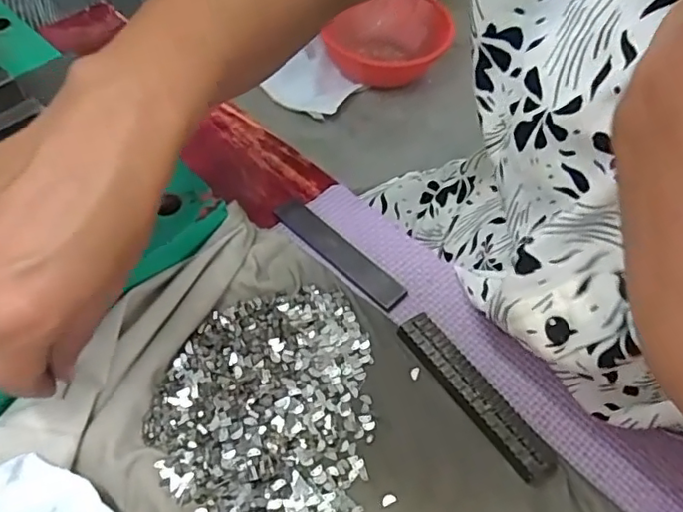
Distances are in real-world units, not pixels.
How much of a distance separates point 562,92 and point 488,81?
5.7 cm

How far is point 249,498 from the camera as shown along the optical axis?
0.26 m

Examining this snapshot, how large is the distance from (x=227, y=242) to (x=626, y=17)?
21.8cm

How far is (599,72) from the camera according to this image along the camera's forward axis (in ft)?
0.77

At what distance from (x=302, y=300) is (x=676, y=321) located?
0.681 ft

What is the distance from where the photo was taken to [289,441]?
11.02 inches

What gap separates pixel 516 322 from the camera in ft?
0.90

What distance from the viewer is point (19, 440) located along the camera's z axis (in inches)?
10.18

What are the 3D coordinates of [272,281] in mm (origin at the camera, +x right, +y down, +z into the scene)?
(-40, 15, 326)

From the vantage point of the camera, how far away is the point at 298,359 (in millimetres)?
304

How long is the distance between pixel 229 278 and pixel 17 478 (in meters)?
0.14

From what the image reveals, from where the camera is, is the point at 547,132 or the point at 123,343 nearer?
the point at 547,132

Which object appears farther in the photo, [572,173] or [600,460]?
[600,460]

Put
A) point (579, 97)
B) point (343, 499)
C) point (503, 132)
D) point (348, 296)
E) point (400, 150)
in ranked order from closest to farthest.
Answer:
point (579, 97), point (343, 499), point (503, 132), point (348, 296), point (400, 150)

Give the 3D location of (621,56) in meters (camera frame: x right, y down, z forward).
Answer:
(0.112, -0.080, 0.229)

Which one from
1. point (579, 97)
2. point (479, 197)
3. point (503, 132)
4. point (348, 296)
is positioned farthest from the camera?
point (479, 197)

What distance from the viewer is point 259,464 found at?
271 millimetres

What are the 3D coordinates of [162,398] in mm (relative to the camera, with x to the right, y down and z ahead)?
(-90, 72, 285)

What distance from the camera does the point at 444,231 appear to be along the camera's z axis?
0.45m

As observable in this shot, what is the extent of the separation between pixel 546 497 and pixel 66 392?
0.773ft

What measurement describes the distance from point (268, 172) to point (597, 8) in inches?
9.07

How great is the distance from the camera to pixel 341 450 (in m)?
0.28

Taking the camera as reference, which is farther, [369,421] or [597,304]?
[369,421]
